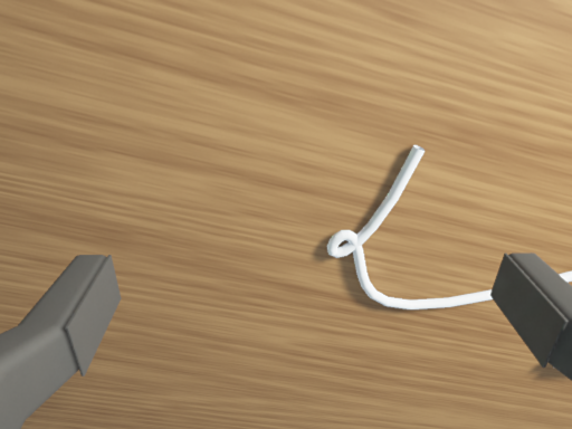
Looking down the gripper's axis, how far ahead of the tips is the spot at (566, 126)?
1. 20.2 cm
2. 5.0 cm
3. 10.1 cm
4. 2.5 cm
3
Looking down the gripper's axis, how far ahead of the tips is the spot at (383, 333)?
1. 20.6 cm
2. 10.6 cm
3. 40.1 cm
2
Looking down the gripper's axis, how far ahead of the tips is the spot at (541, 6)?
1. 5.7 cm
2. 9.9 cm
2
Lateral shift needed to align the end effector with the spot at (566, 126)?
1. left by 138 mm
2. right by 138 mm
2
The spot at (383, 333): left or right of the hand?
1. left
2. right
2
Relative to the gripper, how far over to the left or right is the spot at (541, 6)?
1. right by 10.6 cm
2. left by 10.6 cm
1
